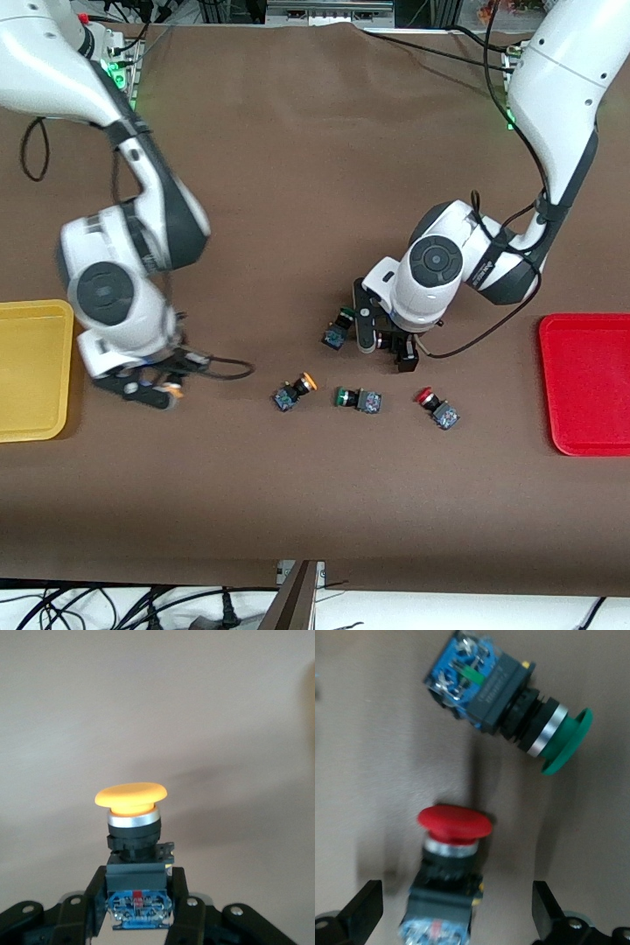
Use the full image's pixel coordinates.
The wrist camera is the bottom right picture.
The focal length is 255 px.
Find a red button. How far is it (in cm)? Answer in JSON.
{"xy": [453, 827], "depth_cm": 12.0}
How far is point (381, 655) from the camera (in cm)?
14.6
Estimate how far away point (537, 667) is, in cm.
14.5
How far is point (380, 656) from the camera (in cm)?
14.6
